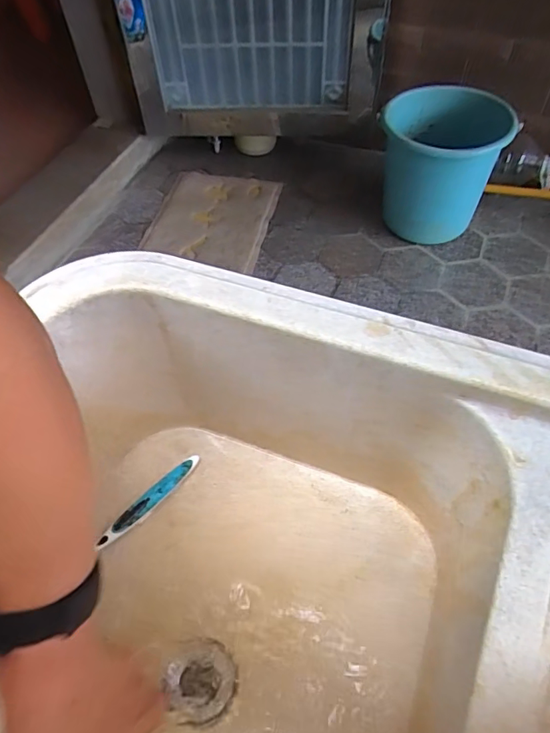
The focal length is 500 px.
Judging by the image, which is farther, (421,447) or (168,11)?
(168,11)

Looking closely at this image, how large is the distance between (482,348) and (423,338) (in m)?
0.04

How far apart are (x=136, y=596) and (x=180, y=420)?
0.581 feet

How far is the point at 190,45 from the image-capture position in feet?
4.78

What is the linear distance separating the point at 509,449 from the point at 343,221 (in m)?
1.28

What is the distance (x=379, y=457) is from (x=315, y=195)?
128.2 centimetres

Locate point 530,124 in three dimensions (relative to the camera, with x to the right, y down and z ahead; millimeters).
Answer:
(728, -691, 1441)

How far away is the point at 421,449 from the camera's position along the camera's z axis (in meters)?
0.41

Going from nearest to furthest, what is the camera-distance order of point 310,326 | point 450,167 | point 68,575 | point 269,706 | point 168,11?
point 68,575
point 310,326
point 269,706
point 450,167
point 168,11

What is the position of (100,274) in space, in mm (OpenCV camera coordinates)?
(-142, -75, 408)

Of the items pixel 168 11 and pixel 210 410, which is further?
pixel 168 11

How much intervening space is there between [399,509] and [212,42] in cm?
146.3

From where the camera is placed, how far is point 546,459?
0.33m

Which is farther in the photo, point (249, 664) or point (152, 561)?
point (152, 561)

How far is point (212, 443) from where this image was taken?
0.54m

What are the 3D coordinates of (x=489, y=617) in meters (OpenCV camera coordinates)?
(0.132, 0.155, 0.305)

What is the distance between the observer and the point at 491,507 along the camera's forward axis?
1.166 ft

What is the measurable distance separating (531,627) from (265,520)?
256 mm

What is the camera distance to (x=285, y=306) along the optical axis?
1.237 feet

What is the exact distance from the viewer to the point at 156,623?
44.5cm

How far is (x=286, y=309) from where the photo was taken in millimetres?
375

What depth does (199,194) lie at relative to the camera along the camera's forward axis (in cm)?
167.2

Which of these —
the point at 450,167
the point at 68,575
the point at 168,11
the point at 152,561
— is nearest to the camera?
the point at 68,575
